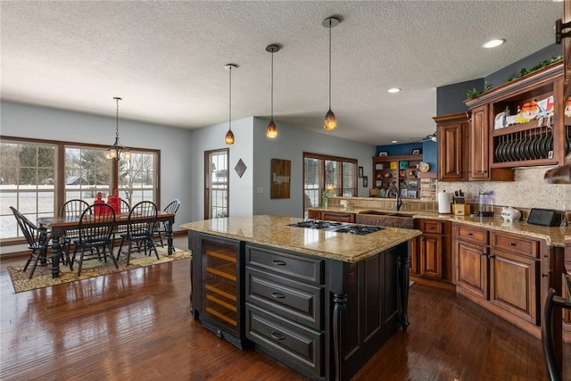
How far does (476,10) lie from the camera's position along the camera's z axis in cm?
231

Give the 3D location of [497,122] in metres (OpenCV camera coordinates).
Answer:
(2.28, -0.73, 3.20)

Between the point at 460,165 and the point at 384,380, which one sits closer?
the point at 384,380

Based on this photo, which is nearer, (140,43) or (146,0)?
(146,0)

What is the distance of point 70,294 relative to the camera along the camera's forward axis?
3438 mm

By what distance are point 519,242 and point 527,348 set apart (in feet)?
2.77

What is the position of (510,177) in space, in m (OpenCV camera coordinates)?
(2.57, -0.15, 3.40)

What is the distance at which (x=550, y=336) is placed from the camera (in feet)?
2.97

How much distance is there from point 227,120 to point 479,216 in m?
4.75

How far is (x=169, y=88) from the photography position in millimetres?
4180

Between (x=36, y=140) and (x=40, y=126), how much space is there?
0.26 m

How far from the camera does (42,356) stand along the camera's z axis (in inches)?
87.5

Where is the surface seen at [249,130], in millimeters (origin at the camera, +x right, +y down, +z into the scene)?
(-716, -1185, 5895)

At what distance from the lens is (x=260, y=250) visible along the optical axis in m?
2.21

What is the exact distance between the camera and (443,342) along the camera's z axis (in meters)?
2.42

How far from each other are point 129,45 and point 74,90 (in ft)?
6.73

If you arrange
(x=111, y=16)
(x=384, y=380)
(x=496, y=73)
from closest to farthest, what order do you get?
(x=384, y=380) → (x=111, y=16) → (x=496, y=73)

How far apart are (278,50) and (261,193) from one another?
11.1ft

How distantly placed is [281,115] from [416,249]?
3.46 metres

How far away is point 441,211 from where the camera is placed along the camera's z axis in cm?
398

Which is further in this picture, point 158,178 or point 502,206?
point 158,178

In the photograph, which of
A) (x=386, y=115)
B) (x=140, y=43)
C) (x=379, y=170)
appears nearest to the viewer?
(x=140, y=43)

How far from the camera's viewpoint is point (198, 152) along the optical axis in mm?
7219
